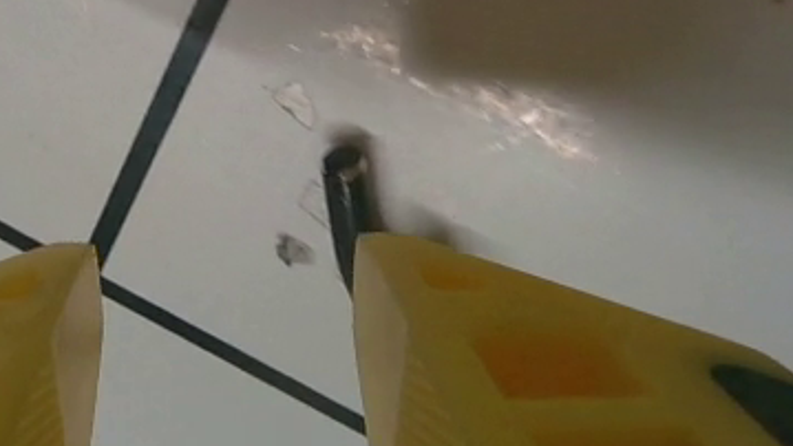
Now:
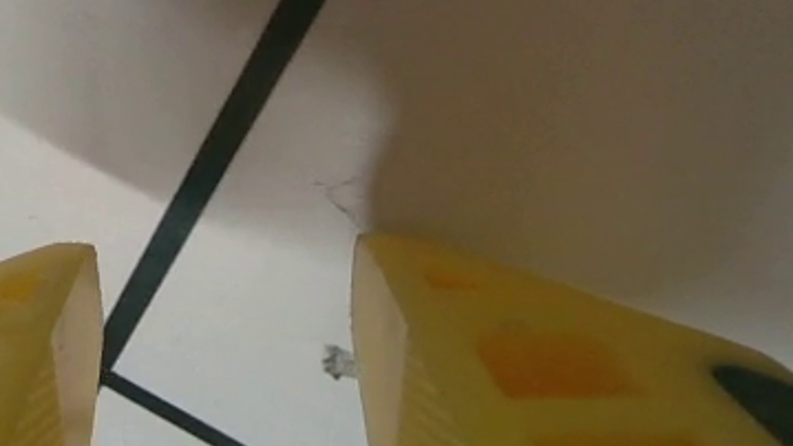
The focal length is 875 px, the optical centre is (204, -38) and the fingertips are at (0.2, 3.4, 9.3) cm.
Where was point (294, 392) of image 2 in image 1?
[255, 280]
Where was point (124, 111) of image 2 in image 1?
[106, 34]
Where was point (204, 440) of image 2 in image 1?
[180, 335]
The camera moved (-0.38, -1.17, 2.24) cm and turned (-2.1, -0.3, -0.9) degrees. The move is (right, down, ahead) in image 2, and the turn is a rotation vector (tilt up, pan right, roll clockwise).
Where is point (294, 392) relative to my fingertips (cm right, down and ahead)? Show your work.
In image 1: (255, 280)
Lens distortion: small
Corrected for the turn = (255, 280) rotated by (2.1, 0.3, 0.9) degrees = (254, 245)
Parallax in y = 245 - 392 = -147 px
Pixels from centre = 245 - (-38) = 283 px
Depth = (focal length · move down - pixels from centre · move ahead) / parallax = (875 · (-1.17) - 283 · 2.24) / (-147) = (-1023.75 - 633.92) / (-147) = -1657.67 / (-147) = 11.3 cm
Right of the camera = (x - centre x) · depth / focal length = (294 - 204) · 11.3 / 875 = 1.2 cm
Down from the camera = (y - centre y) · depth / focal length = (392 - (-38)) · 11.3 / 875 = 5.6 cm
Offset = (right, down, depth) - fingertips = (1.2, 5.6, 11.3) - (0.2, 3.4, 9.3) = (1.0, 2.2, 2.0) cm
Between the fingers? no
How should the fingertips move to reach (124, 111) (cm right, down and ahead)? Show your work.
In image 1: (106, 34)
Lens distortion: small
Corrected for the turn = (106, 34) rotated by (2.1, 0.3, 0.9) degrees = (110, 0)
Parallax in y = 0 - 111 = -111 px
Pixels from centre = 0 - (-38) = 38 px
Depth = (focal length · move down - pixels from centre · move ahead) / parallax = (875 · (-1.17) - 38 · 2.24) / (-111) = (-1023.75 - 85.12) / (-111) = -1108.87 / (-111) = 10.0 cm
Right of the camera = (x - centre x) · depth / focal length = (124 - 204) · 10.0 / 875 = -0.9 cm
Down from the camera = (y - centre y) · depth / focal length = (111 - (-38)) · 10.0 / 875 = 1.7 cm
Offset = (right, down, depth) - fingertips = (-0.9, 1.7, 10.0) - (0.2, 3.4, 9.3) = (-1.1, -1.7, 0.7) cm
Between the fingers? maybe
